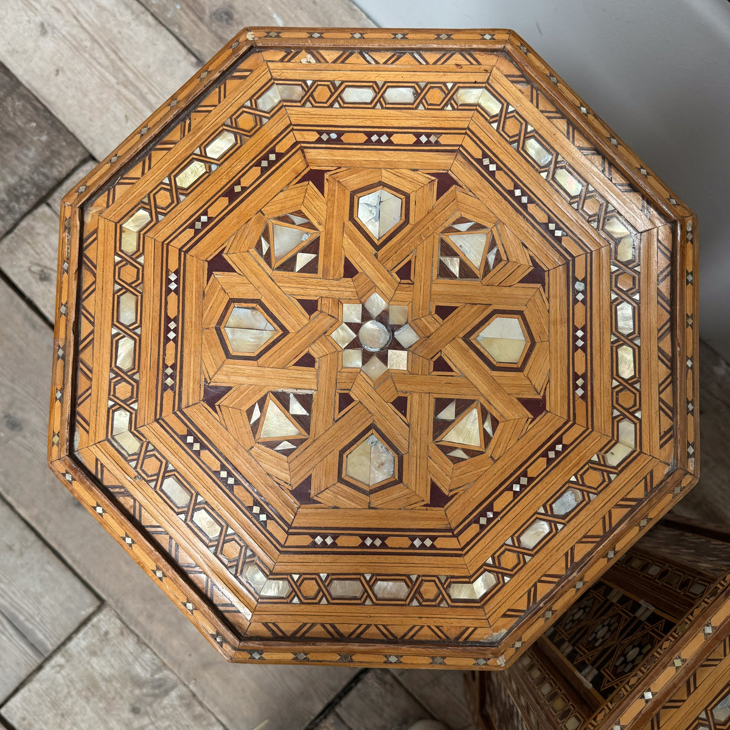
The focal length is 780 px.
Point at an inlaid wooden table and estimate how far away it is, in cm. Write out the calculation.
Location: (373, 347)
Endpoints: (58, 308), (693, 387)
Apparent span = sqrt((693 - 58)**2 + (387 - 308)**2) = 640 px
True span ~ 38.5 cm
Distance from the camera = focal length * true span / apparent span = 780 * 38.5 / 640 = 46.9 cm
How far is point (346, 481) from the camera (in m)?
0.471
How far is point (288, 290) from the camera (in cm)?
47.4
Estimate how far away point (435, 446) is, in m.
0.470
